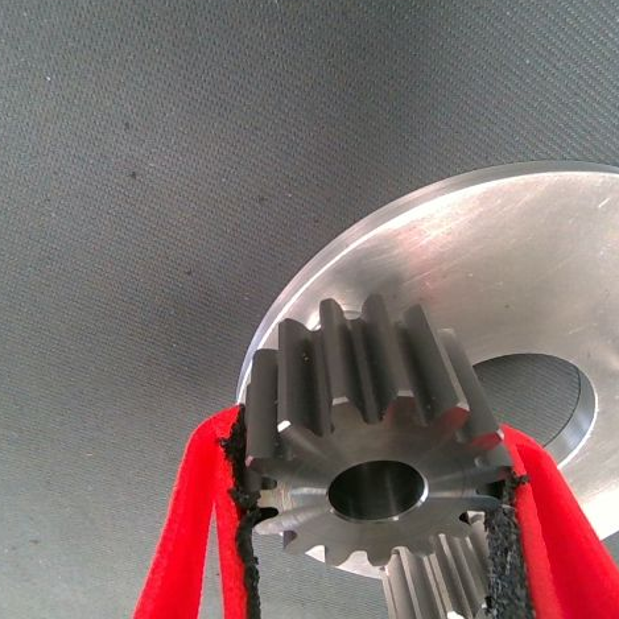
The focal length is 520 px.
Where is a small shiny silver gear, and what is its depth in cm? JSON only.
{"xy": [375, 437], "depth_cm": 7.1}
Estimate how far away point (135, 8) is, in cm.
8.2
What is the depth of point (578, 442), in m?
0.14
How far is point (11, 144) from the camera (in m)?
0.09
